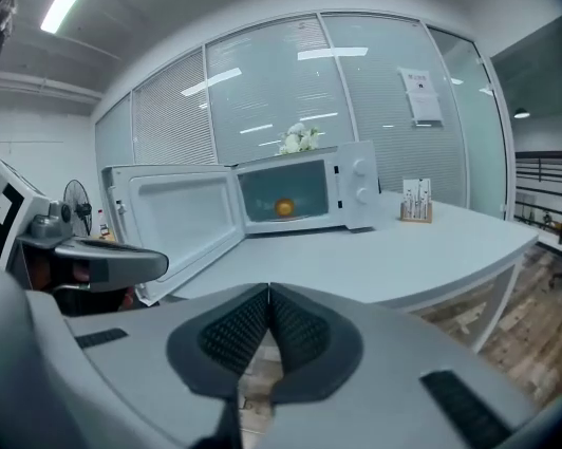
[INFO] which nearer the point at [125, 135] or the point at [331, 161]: The point at [331, 161]
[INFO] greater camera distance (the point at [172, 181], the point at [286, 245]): The point at [286, 245]
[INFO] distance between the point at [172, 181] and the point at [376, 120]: 130 cm
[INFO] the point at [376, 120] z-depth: 92 cm
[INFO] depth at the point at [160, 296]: 24 cm
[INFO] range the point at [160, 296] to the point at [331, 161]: 52 cm
